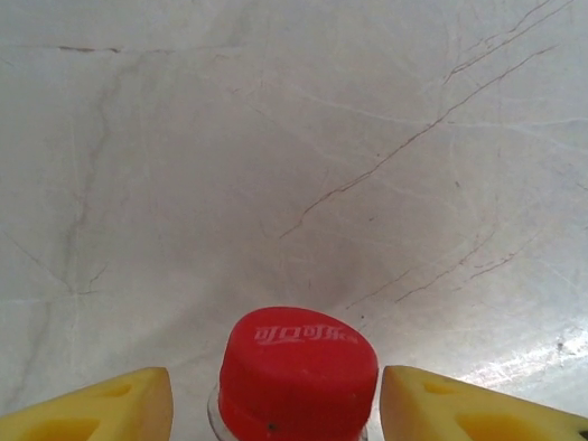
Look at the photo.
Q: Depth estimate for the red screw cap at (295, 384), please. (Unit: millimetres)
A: 85 millimetres, roughly.
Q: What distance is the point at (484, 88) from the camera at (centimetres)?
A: Close to 10.0 centimetres.
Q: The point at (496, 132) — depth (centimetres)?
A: 10.2 centimetres from the camera.
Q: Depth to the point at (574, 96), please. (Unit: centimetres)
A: Roughly 9.8 centimetres from the viewpoint.
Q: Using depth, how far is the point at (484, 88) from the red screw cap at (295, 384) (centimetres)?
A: 7.6 centimetres or so.
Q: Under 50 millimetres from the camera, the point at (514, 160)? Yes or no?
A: no
